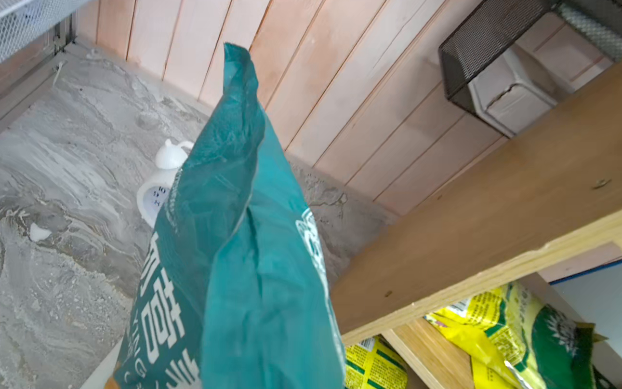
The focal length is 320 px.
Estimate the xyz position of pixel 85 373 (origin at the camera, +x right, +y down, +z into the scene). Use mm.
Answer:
(-209, 156, 258)

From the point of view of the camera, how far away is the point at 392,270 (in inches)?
13.15

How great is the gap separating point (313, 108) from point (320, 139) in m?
0.057

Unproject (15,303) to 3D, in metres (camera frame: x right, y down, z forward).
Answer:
(-0.278, 0.096, 0.254)

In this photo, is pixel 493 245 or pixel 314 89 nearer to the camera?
pixel 493 245

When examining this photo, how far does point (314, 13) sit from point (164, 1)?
0.223 meters

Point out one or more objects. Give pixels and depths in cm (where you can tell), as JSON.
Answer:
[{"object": "oak shelf", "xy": [546, 184], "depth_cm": 25.0}, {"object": "teal-and-orange fertilizer bag", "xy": [235, 325]}]

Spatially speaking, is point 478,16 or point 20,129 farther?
point 478,16

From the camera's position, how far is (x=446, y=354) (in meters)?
0.275

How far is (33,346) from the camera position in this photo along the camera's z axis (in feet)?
0.807

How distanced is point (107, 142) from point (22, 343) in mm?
249

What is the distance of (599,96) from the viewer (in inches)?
12.22

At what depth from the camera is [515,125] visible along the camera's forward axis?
0.407m

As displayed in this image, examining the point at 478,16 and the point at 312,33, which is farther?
the point at 312,33

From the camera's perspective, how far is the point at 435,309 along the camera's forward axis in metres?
0.236

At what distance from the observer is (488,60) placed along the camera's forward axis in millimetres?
378

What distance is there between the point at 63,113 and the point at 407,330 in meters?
0.467

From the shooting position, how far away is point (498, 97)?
0.395 metres
